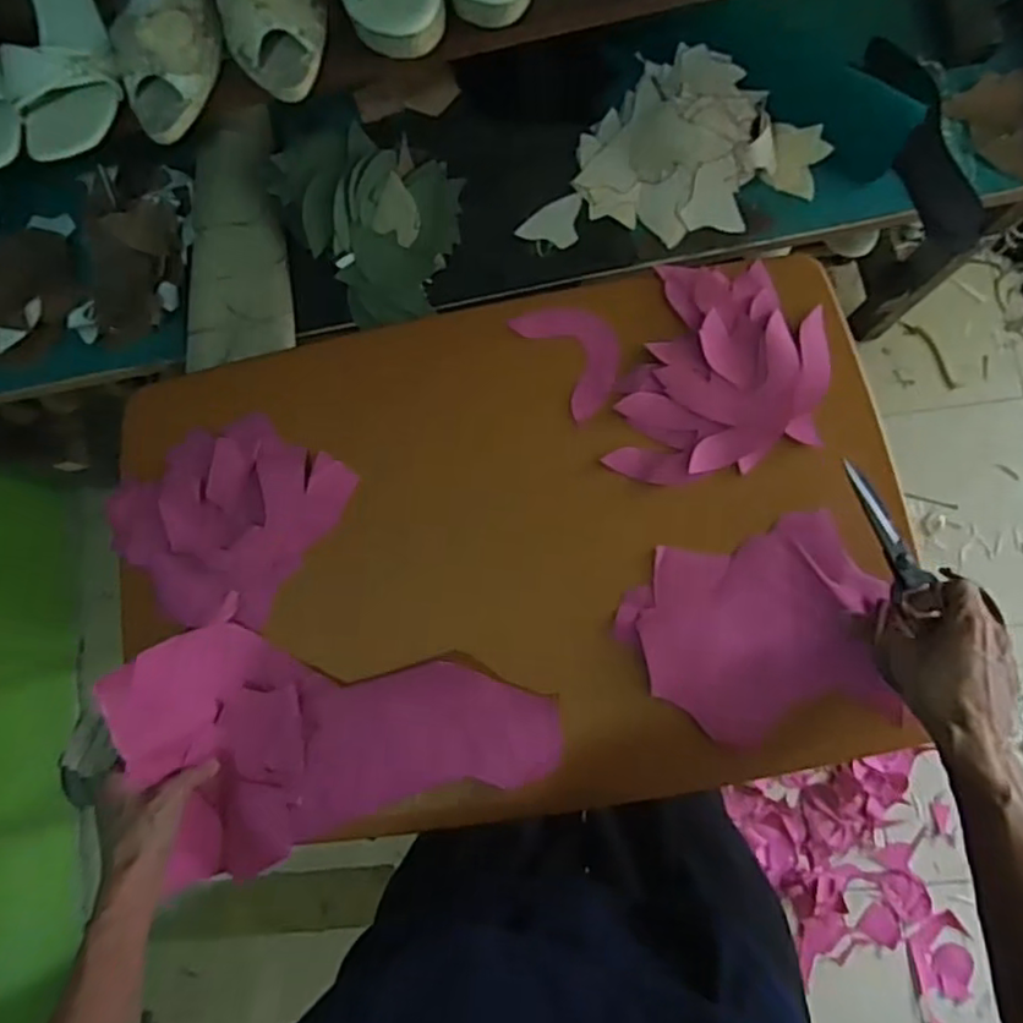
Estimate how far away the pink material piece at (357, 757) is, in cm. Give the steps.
Endpoints: (168, 868), (560, 738)
Real size ≈ 36.2 cm
Apparent size = sqrt((560 - 168)^2 + (868 - 738)^2) = 413 px
Focal length ≈ 740 px
Distance = focal length * real size / apparent size = 740 * 36.2 / 413 = 64.9 cm
